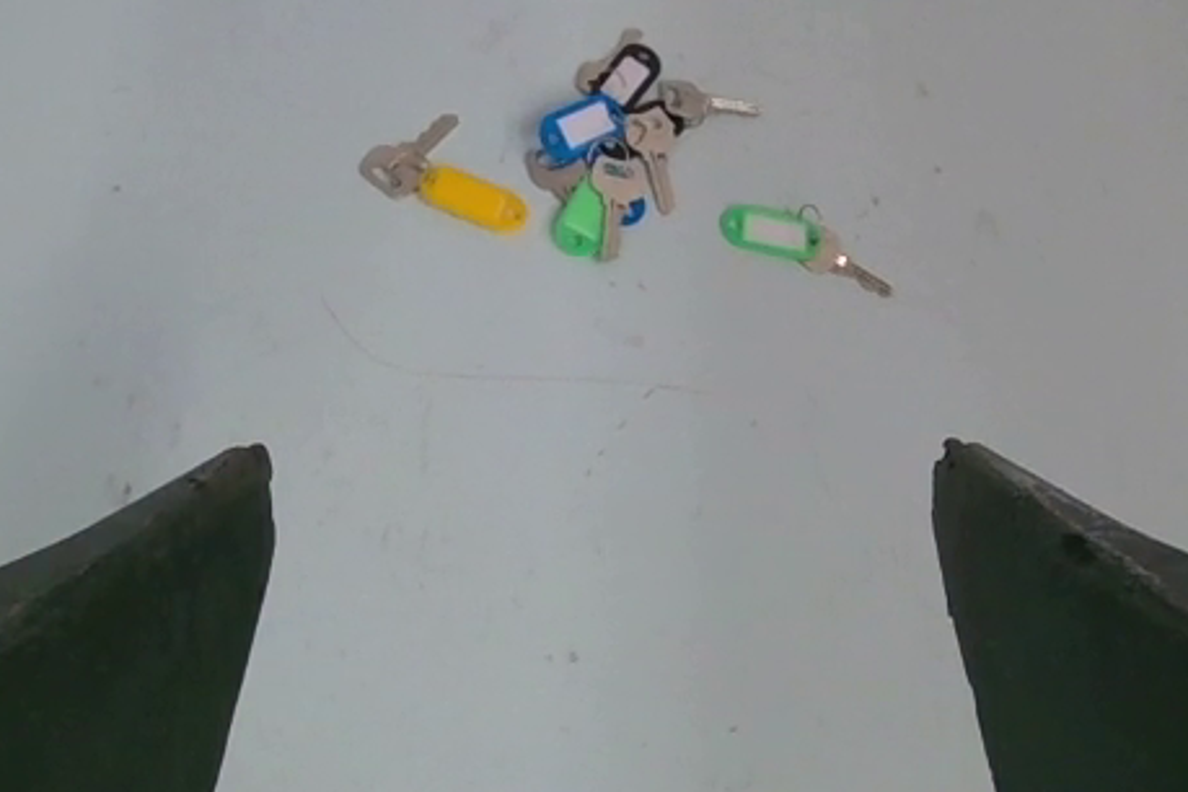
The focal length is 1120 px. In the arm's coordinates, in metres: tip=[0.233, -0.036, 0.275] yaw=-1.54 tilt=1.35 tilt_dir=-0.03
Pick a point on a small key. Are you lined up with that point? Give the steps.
Small key: pixel (824, 262)
Where the gripper would land if it went straight down: (402, 729)
Offset right in the picture ≈ 0.179 m
Offset up in the picture ≈ 0.214 m
Picture right, in the arm's axes = (cos(yaw), sin(yaw)) = (cos(-1.54), sin(-1.54)) = (0.031, -1.000)
Picture up, in the arm's axes = (-sin(yaw), cos(yaw)) = (1.000, 0.031)
Move = offset right × picture right + offset up × picture up = 0.179 × (0.031, -1.000) + 0.214 × (1.000, 0.031) = (0.220, -0.172) m
New position = tip + move = (0.233, -0.036) + (0.220, -0.172) = (0.453, -0.208) m
Distance to move = √(0.220² + (-0.172)²) = 0.279 m
Lined up (within 0.02 m)? 0.279 ≥ 0.02, so no
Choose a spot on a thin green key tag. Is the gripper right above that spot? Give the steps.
Thin green key tag: pixel (764, 231)
Where the gripper would land if it went straight down: (402, 729)
Offset right in the picture ≈ 0.148 m
Offset up in the picture ≈ 0.225 m
Picture right, in the arm's axes = (cos(yaw), sin(yaw)) = (cos(-1.54), sin(-1.54)) = (0.031, -1.000)
Picture up, in the arm's axes = (-sin(yaw), cos(yaw)) = (1.000, 0.031)
Move = offset right × picture right + offset up × picture up = 0.148 × (0.031, -1.000) + 0.225 × (1.000, 0.031) = (0.230, -0.141) m
New position = tip + move = (0.233, -0.036) + (0.230, -0.141) = (0.463, -0.177) m
Distance to move = √(0.230² + (-0.141)²) = 0.270 m
Lined up (within 0.02 m)? 0.270 ≥ 0.02, so no
